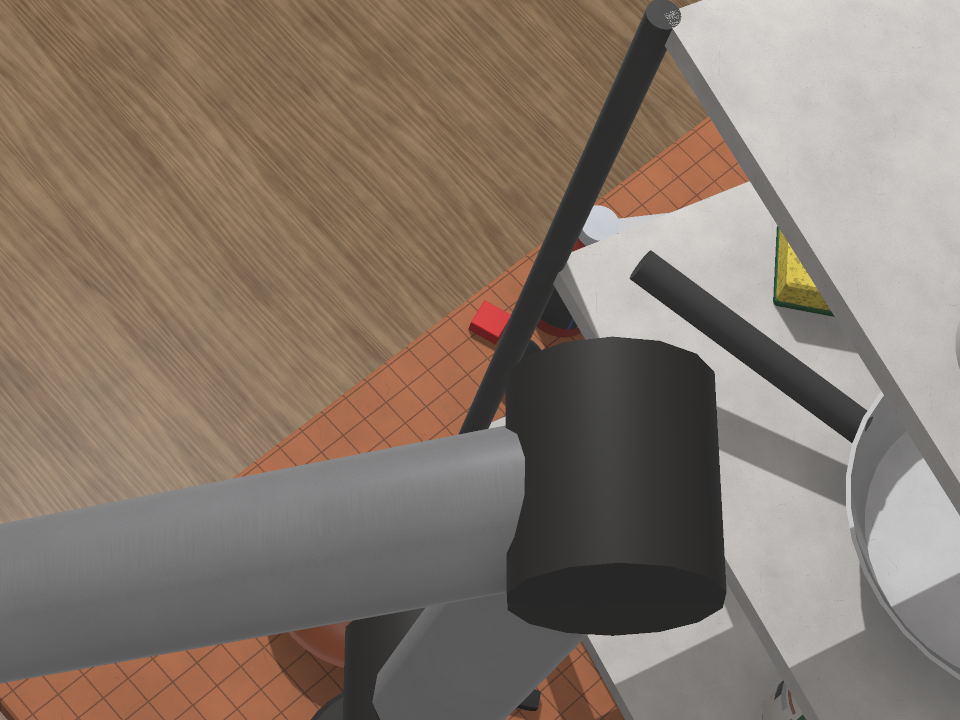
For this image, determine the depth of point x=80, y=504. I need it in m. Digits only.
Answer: 2.39
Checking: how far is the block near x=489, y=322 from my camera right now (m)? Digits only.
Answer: 1.62
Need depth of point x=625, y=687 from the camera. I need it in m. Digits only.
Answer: 1.51
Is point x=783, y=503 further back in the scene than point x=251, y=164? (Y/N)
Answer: N
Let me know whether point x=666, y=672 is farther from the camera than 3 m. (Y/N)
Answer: N
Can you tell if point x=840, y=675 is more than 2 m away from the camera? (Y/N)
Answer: N
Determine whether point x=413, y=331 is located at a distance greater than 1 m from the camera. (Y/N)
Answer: Y
